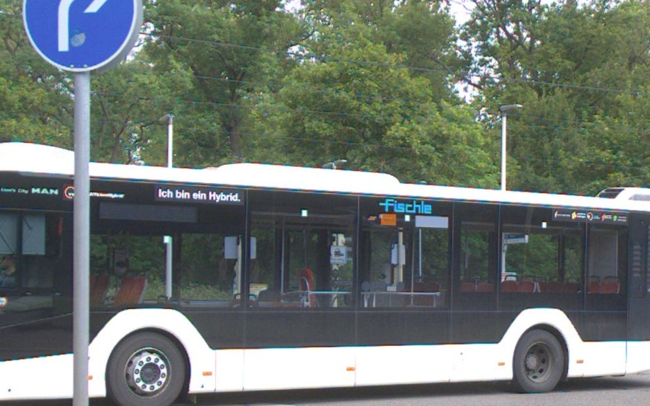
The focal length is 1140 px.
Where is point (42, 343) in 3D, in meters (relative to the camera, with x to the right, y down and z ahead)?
(-3.21, 1.54, 13.43)

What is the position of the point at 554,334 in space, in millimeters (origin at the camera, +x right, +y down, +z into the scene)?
(3459, 1885, 16935)

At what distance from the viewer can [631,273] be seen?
57.9ft

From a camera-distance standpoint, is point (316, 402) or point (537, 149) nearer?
point (316, 402)

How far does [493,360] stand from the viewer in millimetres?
16343

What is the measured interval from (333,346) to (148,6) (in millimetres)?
9780

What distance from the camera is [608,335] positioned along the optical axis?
1740 cm

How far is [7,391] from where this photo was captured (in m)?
13.3

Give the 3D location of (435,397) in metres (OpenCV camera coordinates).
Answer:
(1.56, 2.63, 16.08)

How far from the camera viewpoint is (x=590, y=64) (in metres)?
76.7

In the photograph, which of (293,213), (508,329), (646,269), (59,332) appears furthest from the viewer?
(646,269)

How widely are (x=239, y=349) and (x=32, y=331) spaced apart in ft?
8.36

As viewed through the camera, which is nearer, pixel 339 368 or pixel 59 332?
pixel 59 332

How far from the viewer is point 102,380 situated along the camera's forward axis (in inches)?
542

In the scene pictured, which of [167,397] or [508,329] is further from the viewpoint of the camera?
[508,329]

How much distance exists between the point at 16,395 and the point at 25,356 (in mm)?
426

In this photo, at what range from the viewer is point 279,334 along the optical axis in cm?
1483

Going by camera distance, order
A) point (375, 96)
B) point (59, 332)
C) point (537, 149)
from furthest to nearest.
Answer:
point (537, 149)
point (375, 96)
point (59, 332)

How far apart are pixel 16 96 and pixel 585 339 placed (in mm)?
44358

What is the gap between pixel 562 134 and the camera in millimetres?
66190

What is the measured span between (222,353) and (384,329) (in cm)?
233

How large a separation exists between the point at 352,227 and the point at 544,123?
52808mm

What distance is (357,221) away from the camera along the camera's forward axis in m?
15.5
